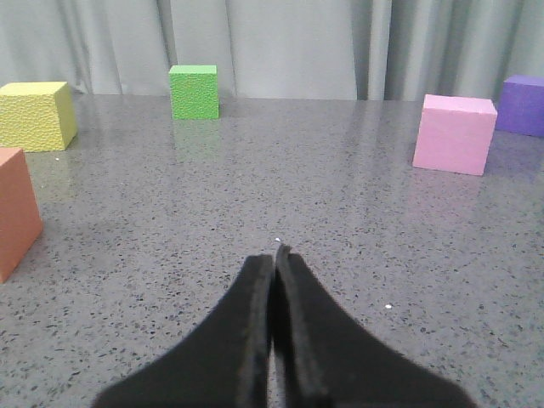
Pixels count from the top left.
From the camera, how far is the spot at column 51, row 172, in cm? Digits only.
39.0
How much distance separates the camera from the spot at column 239, row 181, in cm? Digits only.
37.6
Checking: how far is the spot at column 23, row 135 from my camera right now, in cm? Digits only.
42.7
Where along the depth axis is the spot at column 422, row 286, counting from the camera, in cm? Digits only.
24.4
Identify whichever of the spot at column 359, row 331 and the spot at column 70, row 32 lies farther from the camera.
spot at column 70, row 32
